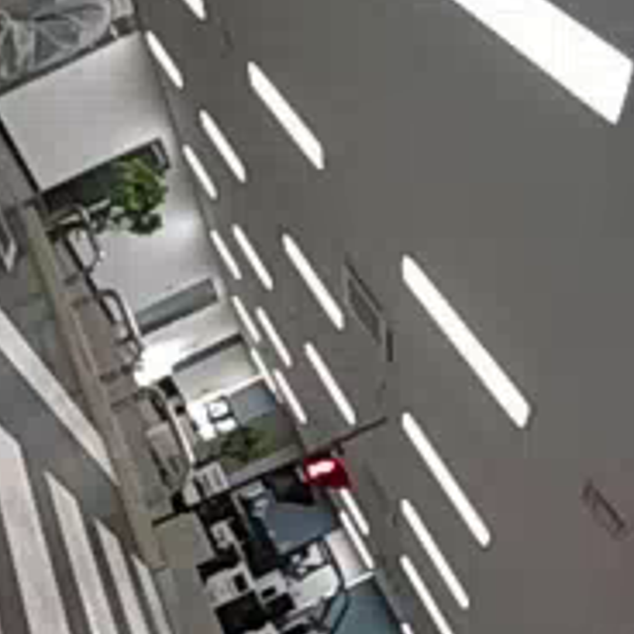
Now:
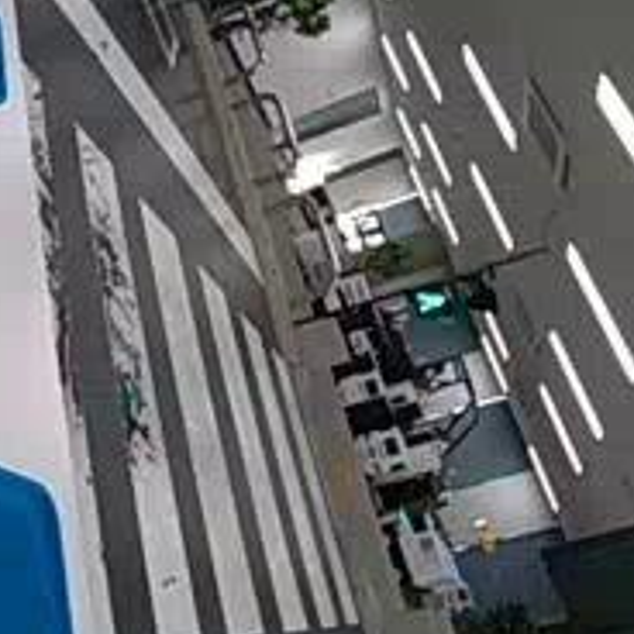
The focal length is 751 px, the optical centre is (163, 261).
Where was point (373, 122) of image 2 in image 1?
[212, 310]
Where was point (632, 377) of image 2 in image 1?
[482, 540]
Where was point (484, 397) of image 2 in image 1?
[352, 577]
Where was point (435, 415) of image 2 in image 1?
[307, 603]
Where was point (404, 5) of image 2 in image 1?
[227, 202]
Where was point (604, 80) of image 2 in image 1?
[408, 261]
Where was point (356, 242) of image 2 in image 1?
[209, 430]
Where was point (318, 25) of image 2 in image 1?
[151, 224]
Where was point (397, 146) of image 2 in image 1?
[237, 331]
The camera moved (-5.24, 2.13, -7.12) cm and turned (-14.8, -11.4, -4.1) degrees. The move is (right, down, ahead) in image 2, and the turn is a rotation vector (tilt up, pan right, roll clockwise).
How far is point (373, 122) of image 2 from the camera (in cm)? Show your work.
Same point in image 1: (212, 310)
Lens distortion: small
With the camera's turn undone = (212, 310) rotated by (14.8, 11.4, 4.1) degrees = (372, 121)
Parallax in x = 372 - 373 = -1 px, too small to triangulate
Depth by eye ≈ 841.8 cm
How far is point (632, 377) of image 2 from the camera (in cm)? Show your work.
Same point in image 1: (482, 540)
Lens distortion: small
With the camera's turn undone = (482, 540) rotated by (14.8, 11.4, 4.1) degrees = (632, 380)
Parallax in y = 380 - 377 = 3 px, too small to triangulate
Depth by eye ≈ 584.1 cm
